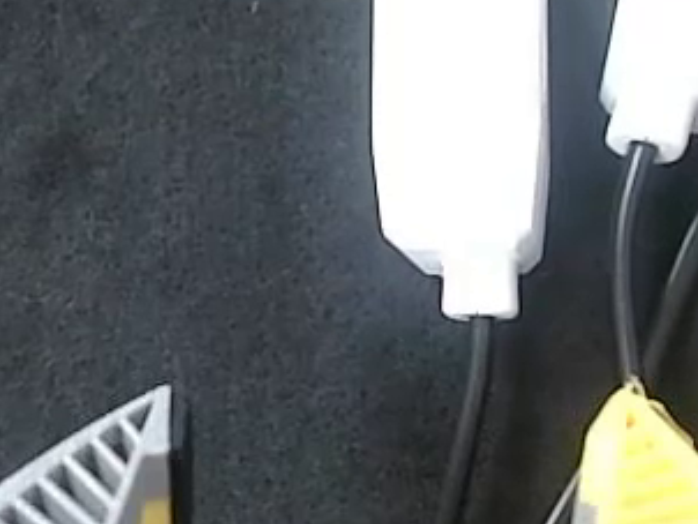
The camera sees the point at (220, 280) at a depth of 17 cm.
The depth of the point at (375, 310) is 16 cm.
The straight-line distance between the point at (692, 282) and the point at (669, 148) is 2 cm.
